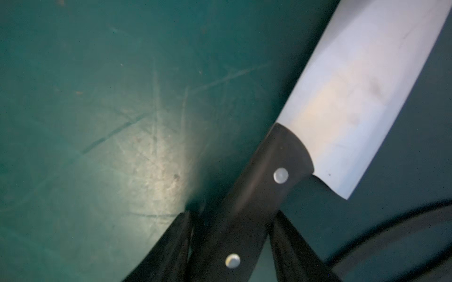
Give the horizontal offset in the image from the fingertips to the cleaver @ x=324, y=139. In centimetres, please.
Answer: right: 4.8 cm
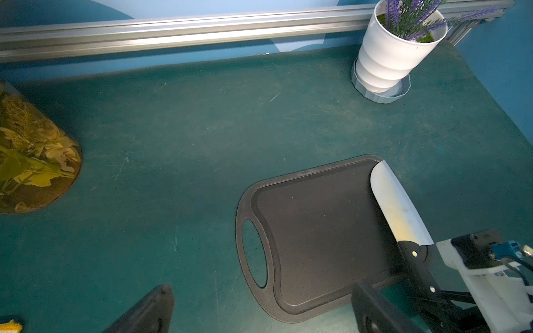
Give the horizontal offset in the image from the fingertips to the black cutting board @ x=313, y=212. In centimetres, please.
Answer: right: 8.4 cm
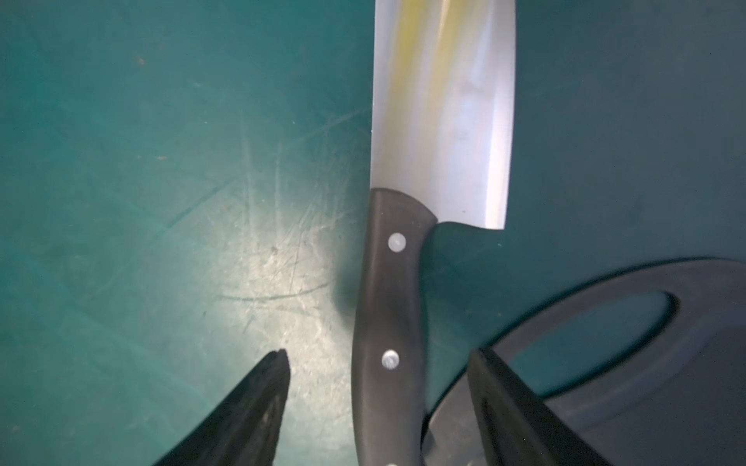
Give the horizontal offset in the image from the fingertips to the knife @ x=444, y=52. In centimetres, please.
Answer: right: 2.7 cm
